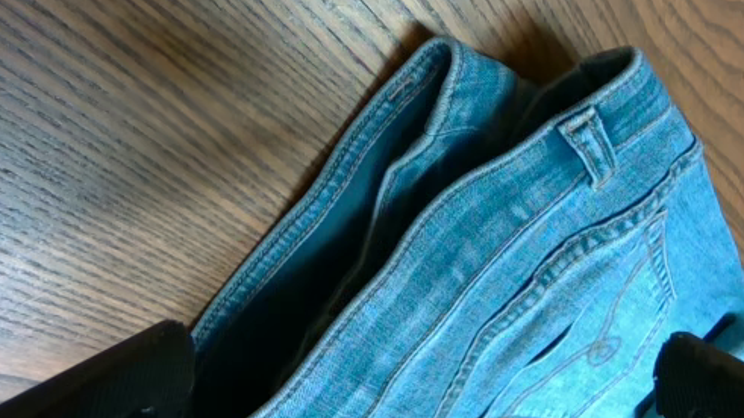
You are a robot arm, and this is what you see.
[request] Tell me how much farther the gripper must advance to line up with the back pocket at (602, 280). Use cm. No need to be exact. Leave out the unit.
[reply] 11
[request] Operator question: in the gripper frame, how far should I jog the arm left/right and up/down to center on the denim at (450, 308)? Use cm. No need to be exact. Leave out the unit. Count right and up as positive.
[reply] [1, -5]
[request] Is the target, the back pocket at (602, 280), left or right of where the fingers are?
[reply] right
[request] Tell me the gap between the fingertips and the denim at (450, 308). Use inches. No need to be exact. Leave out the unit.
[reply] 3
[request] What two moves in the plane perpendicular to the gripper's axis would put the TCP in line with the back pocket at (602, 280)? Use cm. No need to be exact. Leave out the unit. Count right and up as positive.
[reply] [8, -7]
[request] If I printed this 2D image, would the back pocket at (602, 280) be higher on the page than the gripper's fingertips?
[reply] yes
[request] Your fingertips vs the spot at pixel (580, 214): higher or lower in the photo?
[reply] lower
